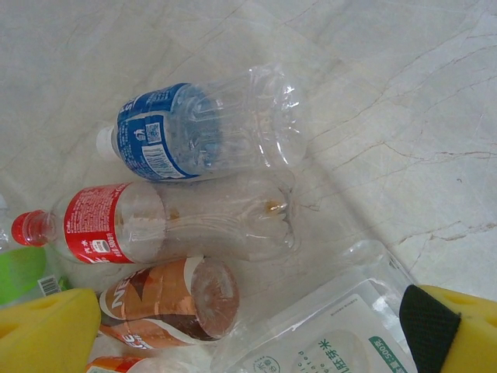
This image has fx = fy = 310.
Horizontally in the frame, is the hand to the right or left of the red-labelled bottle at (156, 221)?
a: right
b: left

a

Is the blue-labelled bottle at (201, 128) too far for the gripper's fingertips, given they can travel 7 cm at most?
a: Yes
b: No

a

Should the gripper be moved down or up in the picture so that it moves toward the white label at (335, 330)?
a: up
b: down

b

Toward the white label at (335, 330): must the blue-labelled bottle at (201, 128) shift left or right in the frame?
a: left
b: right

b

